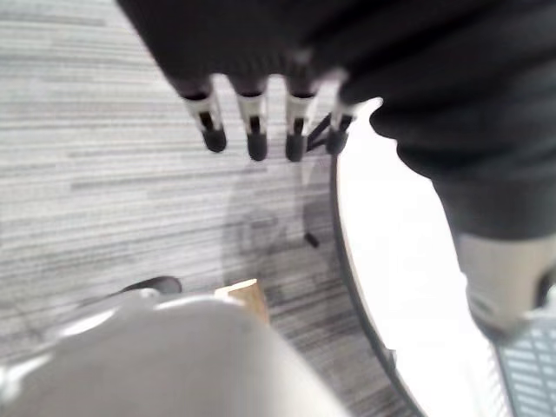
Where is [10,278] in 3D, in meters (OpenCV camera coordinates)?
(-0.483, 0.109, 0.458)

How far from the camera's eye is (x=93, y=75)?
0.58 m

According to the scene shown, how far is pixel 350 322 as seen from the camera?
0.66 m

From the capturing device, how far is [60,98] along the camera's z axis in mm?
546

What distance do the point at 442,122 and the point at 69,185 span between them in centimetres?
64.9

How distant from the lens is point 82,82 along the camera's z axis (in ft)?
1.86

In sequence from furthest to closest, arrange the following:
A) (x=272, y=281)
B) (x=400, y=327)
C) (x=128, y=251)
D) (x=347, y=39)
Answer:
1. (x=272, y=281)
2. (x=128, y=251)
3. (x=400, y=327)
4. (x=347, y=39)

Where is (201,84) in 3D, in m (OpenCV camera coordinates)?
(-0.027, -0.042, 0.084)

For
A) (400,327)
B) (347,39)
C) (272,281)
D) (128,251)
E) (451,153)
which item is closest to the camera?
(347,39)

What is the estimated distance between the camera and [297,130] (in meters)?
0.15

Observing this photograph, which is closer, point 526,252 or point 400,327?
point 526,252

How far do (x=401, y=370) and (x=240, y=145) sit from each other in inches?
22.57

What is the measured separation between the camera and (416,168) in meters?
0.10

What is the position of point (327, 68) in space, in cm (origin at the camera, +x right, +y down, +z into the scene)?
(1.1, -3.9, 6.9)

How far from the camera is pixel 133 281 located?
0.52 metres

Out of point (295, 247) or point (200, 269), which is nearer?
point (200, 269)

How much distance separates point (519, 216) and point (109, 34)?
830mm

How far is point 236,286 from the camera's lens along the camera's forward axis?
0.59 m

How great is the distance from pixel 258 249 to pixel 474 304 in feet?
1.68

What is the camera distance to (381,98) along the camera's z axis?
74 mm

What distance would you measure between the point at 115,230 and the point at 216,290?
23.9 cm

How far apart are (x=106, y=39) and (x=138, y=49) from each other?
6.7 cm

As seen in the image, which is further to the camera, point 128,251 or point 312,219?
point 312,219
